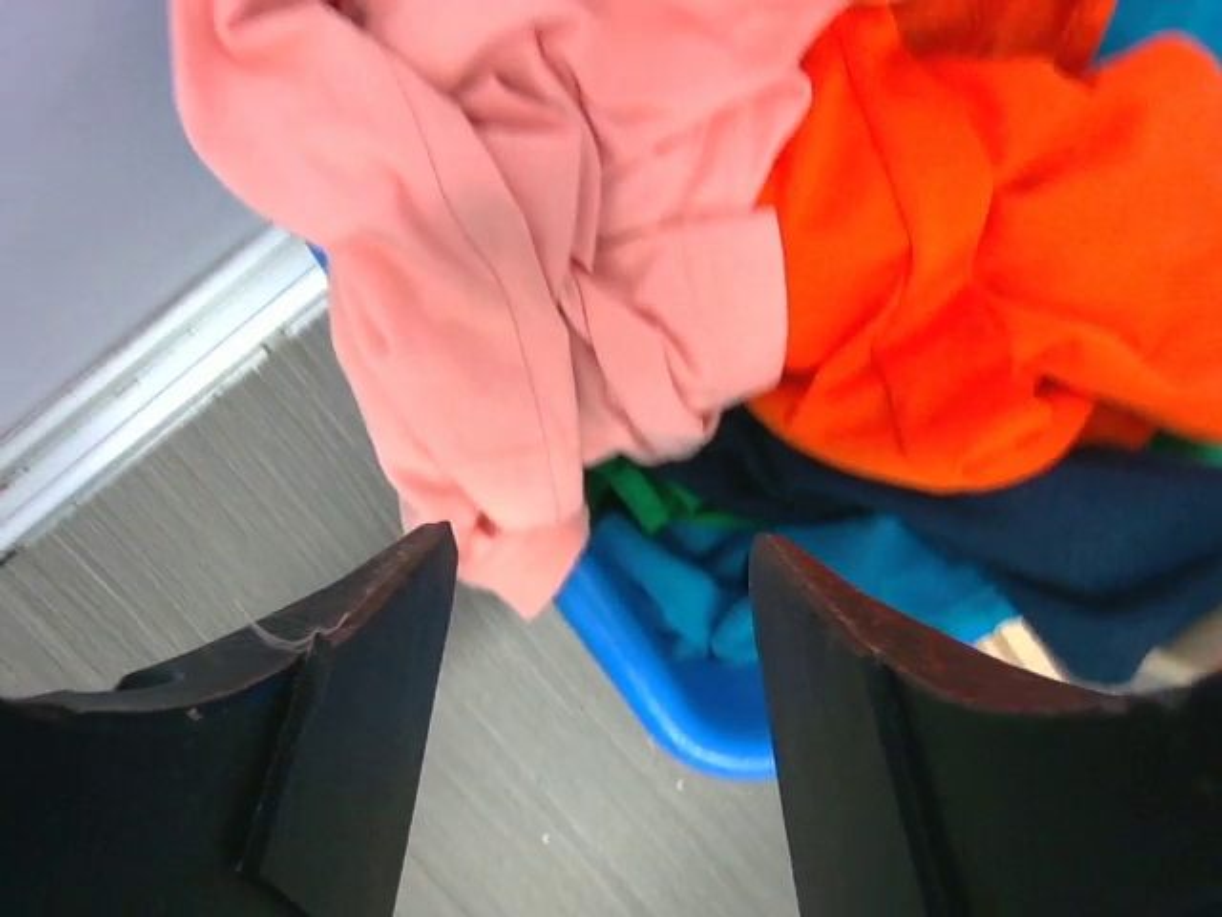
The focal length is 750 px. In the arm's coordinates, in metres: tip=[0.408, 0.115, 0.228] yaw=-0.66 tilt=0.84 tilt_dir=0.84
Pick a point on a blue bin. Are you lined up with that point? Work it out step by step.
Blue bin: at (701, 707)
Spot straight below the gripper: (581, 509)
Gap right in the picture ≈ 0.043 m
Gap up in the picture ≈ -0.069 m
Picture right, in the arm's axes = (cos(yaw), sin(yaw)) = (cos(-0.66), sin(-0.66)) = (0.790, -0.613)
Picture up, in the arm's axes = (-sin(yaw), cos(yaw)) = (0.613, 0.790)
Move = gap right · picture right + gap up · picture up = 0.043 · (0.790, -0.613) + (-0.069) · (0.613, 0.790) = (-0.008, -0.081) m
New position = tip + move = (0.408, 0.115) + (-0.008, -0.081) = (0.400, 0.034) m
Distance to move = √((-0.008)² + (-0.081)²) = 0.081 m
Lined up (within 0.02 m)? 0.081 ≥ 0.02, so no
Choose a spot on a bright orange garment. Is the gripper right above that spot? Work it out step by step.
Bright orange garment: at (1003, 230)
Spot straight below the gripper: (581, 509)
Gap right in the picture ≈ 0.121 m
Gap up in the picture ≈ 0.084 m
Picture right, in the arm's axes = (cos(yaw), sin(yaw)) = (cos(-0.66), sin(-0.66)) = (0.790, -0.613)
Picture up, in the arm's axes = (-sin(yaw), cos(yaw)) = (0.613, 0.790)
Move = gap right · picture right + gap up · picture up = 0.121 · (0.790, -0.613) + 0.084 · (0.613, 0.790) = (0.147, -0.008) m
New position = tip + move = (0.408, 0.115) + (0.147, -0.008) = (0.555, 0.107) m
Distance to move = √(0.147² + (-0.008)²) = 0.147 m
Lined up (within 0.02 m)? 0.147 ≥ 0.02, so no
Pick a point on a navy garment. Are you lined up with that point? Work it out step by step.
Navy garment: at (1100, 545)
Spot straight below the gripper: (581, 509)
Gap right in the picture ≈ 0.145 m
Gap up in the picture ≈ -0.007 m
Picture right, in the arm's axes = (cos(yaw), sin(yaw)) = (cos(-0.66), sin(-0.66)) = (0.790, -0.613)
Picture up, in the arm's axes = (-sin(yaw), cos(yaw)) = (0.613, 0.790)
Move = gap right · picture right + gap up · picture up = 0.145 · (0.790, -0.613) + (-0.007) · (0.613, 0.790) = (0.110, -0.094) m
New position = tip + move = (0.408, 0.115) + (0.110, -0.094) = (0.518, 0.021) m
Distance to move = √(0.110² + (-0.094)²) = 0.145 m
Lined up (within 0.02 m)? 0.145 ≥ 0.02, so no
